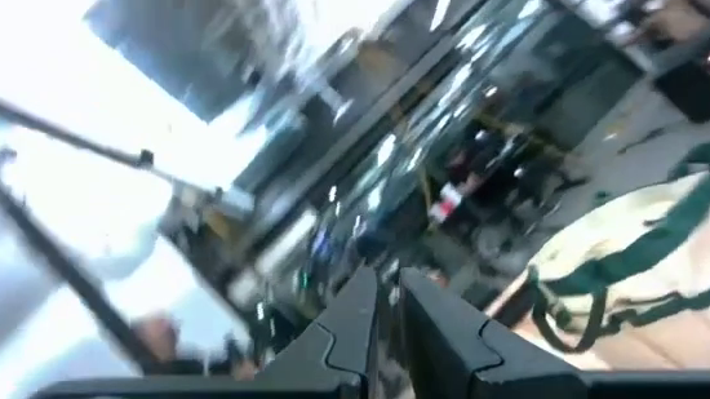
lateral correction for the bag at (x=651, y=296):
Right
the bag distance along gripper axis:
16 cm
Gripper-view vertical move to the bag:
Down
